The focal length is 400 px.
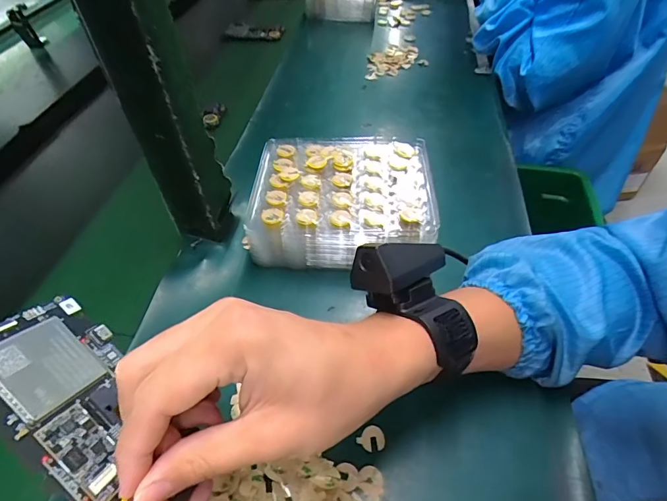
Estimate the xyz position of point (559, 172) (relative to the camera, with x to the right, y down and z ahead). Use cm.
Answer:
(39.2, -13.5, 70.0)

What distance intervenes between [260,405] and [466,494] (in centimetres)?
17.4

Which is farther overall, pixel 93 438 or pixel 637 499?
pixel 637 499

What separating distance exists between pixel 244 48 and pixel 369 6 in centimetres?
24.3

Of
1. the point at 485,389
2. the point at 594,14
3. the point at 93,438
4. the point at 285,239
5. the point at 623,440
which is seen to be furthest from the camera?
the point at 594,14

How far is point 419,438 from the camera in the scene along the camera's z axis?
0.964 feet

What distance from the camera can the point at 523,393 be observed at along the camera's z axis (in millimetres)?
310

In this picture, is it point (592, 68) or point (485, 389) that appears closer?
point (485, 389)

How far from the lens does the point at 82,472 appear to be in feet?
0.590

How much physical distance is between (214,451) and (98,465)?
0.053 meters

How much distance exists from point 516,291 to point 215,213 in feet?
0.872

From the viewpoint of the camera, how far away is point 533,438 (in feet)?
0.955

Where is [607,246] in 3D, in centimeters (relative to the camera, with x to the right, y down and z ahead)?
(20.5, -0.3, 30.2)

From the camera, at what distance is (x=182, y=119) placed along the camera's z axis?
1.004 feet

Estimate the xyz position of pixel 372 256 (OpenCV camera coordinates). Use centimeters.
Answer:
(2.3, 0.3, 24.0)

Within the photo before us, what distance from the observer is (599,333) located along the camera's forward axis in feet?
0.888

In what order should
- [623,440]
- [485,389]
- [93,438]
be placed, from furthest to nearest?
1. [623,440]
2. [485,389]
3. [93,438]

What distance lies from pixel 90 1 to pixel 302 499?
0.338 m

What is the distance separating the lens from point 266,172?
0.408 metres

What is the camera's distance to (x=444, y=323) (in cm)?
23.9

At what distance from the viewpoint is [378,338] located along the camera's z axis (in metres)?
0.228

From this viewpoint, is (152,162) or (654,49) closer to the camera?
(152,162)

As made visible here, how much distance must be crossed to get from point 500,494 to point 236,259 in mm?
293
